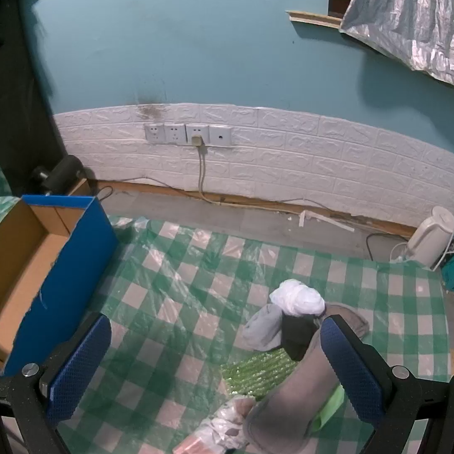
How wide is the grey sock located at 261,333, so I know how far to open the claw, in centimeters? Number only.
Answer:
4.8
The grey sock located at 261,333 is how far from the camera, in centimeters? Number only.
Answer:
31.5
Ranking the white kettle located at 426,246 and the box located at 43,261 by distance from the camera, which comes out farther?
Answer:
white kettle
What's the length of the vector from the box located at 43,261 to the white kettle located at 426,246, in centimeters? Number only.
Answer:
110.9
